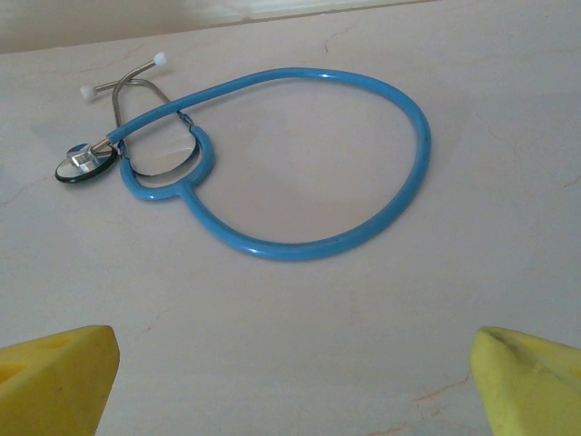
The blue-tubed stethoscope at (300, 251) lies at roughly 191mm from the camera.
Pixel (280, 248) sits 194mm from the camera.
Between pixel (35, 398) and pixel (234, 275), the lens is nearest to pixel (35, 398).
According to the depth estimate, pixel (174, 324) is 179mm from the camera.
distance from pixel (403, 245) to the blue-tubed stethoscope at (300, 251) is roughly 55mm
